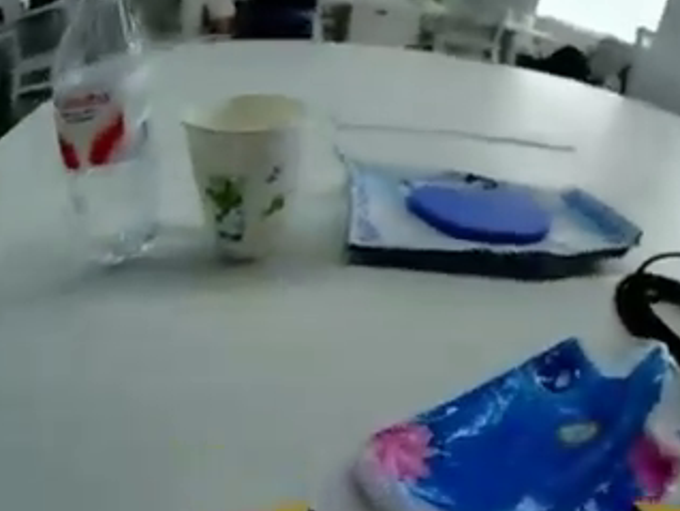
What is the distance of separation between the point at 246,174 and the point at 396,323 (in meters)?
0.11

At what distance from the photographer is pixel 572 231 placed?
0.979ft

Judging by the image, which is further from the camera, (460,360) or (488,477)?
(460,360)

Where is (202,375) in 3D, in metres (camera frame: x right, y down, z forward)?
(-0.064, 0.050, 0.193)

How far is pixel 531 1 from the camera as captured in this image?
381.5cm

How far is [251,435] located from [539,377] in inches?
5.22

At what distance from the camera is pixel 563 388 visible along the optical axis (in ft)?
0.60

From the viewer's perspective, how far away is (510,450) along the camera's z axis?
15.3 centimetres

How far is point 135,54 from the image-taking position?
20.6 cm

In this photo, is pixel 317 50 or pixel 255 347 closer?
pixel 255 347

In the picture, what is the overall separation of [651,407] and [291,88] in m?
0.56

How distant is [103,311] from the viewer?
22.3cm

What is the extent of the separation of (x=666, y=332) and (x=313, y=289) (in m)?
0.21

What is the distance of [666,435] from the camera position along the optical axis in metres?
0.16

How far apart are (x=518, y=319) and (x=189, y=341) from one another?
17.4 cm

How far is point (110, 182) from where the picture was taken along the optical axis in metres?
0.23

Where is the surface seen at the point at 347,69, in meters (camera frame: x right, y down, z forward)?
(-0.002, -0.307, 0.712)

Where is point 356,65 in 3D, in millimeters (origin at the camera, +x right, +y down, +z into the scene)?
(12, -333, 751)

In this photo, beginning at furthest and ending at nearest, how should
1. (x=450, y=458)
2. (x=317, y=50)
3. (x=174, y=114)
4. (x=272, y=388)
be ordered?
1. (x=317, y=50)
2. (x=174, y=114)
3. (x=272, y=388)
4. (x=450, y=458)

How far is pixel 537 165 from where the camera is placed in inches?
17.22

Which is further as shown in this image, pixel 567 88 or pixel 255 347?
pixel 567 88

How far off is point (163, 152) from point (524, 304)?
33.4cm

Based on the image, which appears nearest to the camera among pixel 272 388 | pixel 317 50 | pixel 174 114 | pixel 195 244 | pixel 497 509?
pixel 497 509
